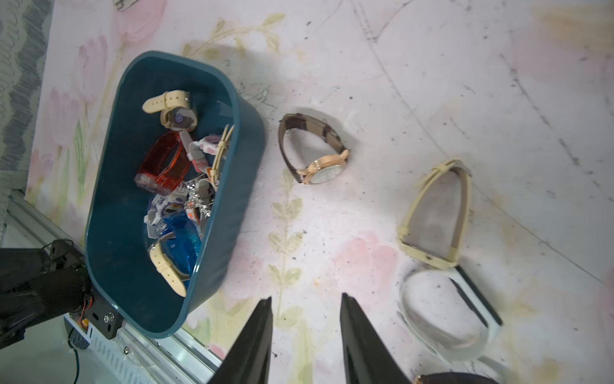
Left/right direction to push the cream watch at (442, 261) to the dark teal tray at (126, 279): left.
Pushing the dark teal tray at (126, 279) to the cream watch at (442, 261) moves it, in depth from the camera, closer
